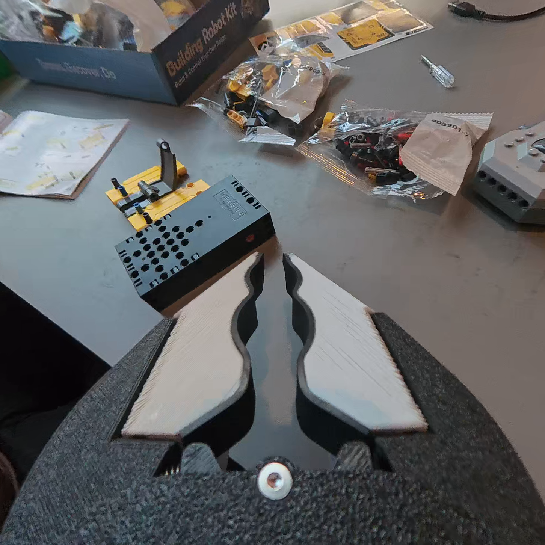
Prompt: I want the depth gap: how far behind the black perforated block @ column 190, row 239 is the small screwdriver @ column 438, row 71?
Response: 82 millimeters

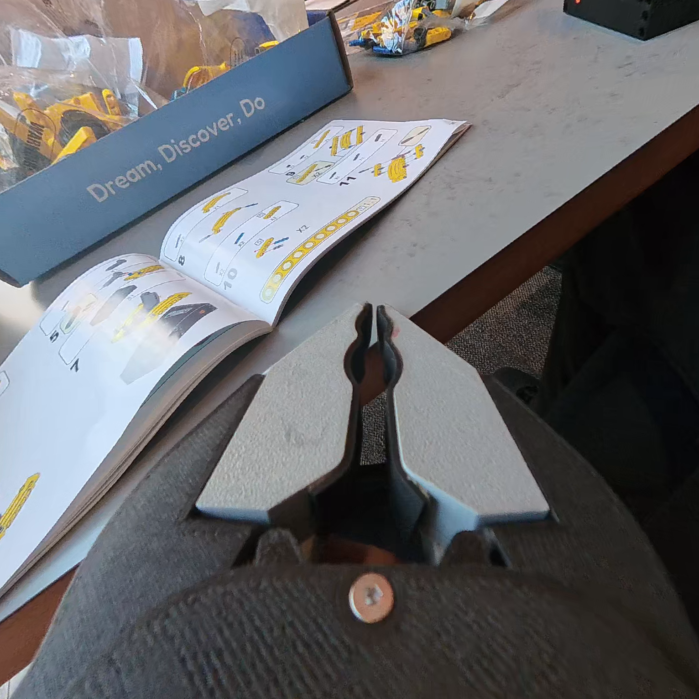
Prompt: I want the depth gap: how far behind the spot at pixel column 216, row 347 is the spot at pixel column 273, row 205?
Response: 69 millimeters

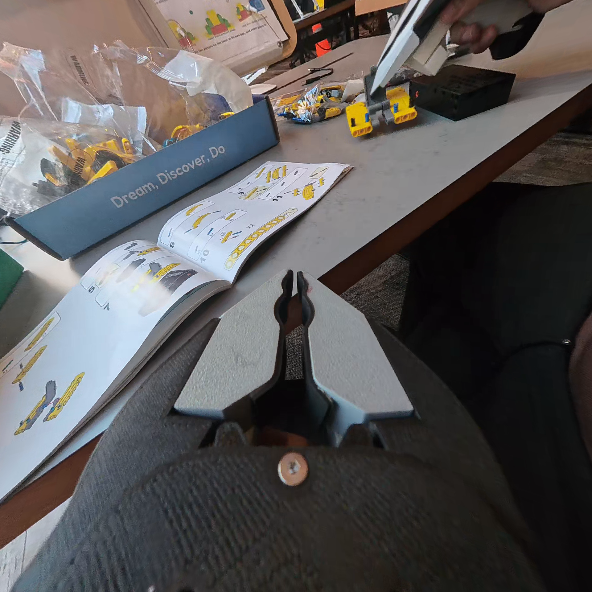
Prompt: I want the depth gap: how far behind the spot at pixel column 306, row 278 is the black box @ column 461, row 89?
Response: 131 millimeters

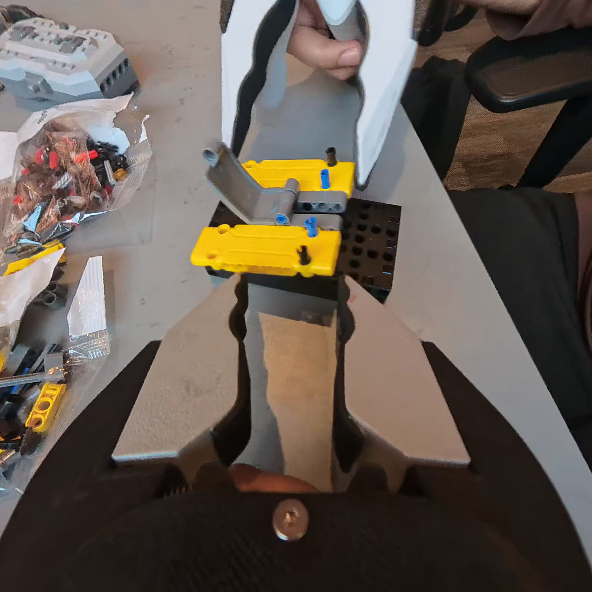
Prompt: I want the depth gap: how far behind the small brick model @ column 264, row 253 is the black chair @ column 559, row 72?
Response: 104 millimeters

